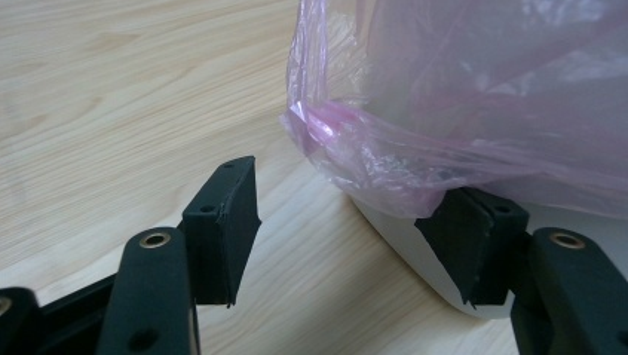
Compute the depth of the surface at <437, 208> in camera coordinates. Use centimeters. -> 9.7
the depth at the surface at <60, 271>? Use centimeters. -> 14.3
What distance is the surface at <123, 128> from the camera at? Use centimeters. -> 19.5
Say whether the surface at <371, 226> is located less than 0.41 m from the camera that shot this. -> Yes
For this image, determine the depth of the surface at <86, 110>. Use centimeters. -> 20.2
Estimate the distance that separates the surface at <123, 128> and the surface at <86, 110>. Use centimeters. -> 3.1
